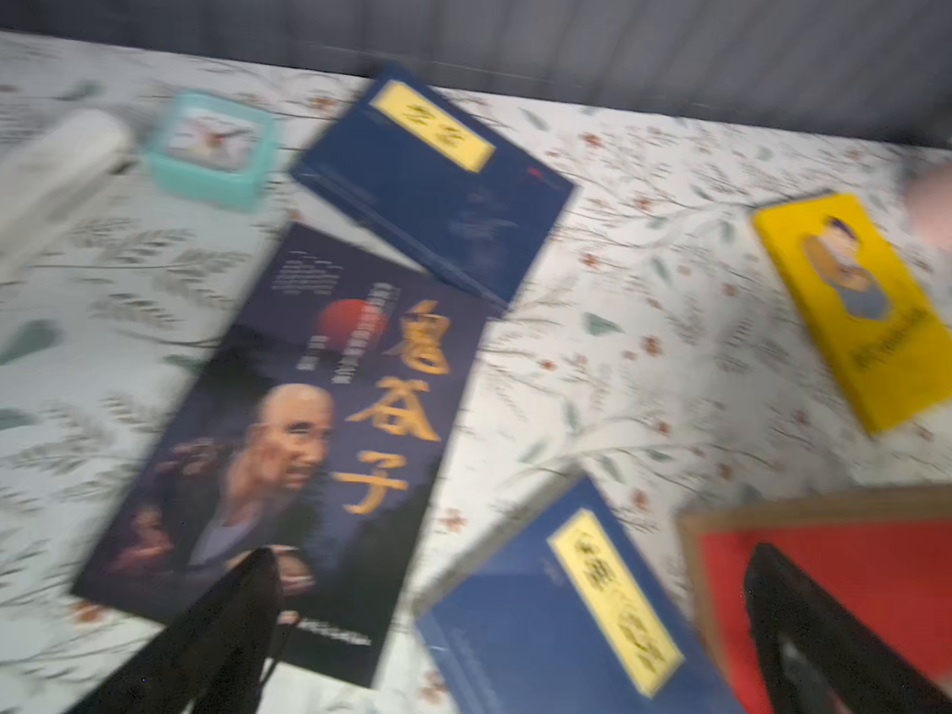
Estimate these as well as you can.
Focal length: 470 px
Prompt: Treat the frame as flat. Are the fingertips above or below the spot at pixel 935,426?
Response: The fingertips appear below the spot at pixel 935,426 in the frame.

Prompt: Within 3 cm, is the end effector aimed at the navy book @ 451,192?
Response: No.

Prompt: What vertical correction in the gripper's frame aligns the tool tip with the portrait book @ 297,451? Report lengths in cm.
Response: You'd move 9.7 cm down.

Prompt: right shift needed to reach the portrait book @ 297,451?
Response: No.

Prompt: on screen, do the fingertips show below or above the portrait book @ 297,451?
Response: In the photo, the fingertips are below the portrait book @ 297,451.

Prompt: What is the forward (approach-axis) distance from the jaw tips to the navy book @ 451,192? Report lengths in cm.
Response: Approx. 29.4 cm.

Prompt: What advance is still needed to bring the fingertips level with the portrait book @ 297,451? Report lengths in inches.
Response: Around 5.2 in to go.

